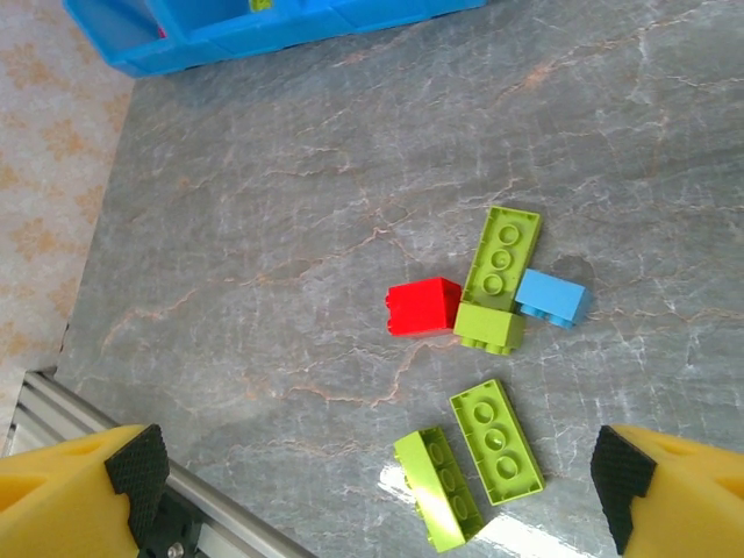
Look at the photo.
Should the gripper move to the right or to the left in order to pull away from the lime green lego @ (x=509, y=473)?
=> left
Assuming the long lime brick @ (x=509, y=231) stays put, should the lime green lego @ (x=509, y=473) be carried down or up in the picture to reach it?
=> up
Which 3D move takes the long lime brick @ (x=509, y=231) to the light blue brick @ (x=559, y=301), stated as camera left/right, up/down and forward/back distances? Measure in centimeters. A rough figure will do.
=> right 1 cm, down 4 cm, back 4 cm
